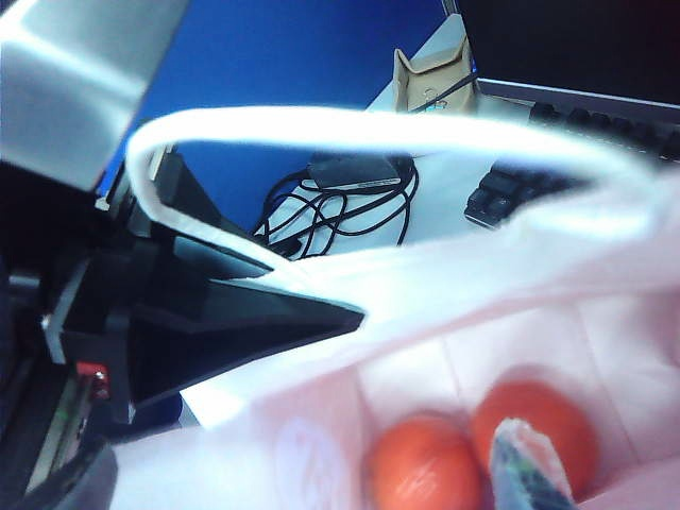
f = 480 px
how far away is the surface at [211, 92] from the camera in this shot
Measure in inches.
Roughly 20.1 in from the viewpoint.
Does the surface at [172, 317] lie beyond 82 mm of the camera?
Yes
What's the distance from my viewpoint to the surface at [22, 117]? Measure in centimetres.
Maybe 8.0 cm.
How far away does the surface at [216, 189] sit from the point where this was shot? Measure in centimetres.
That's 57.3 cm.
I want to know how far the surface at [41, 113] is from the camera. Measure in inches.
Depth: 3.1 in.
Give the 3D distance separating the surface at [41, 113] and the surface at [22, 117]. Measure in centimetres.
Just about 0.3 cm.
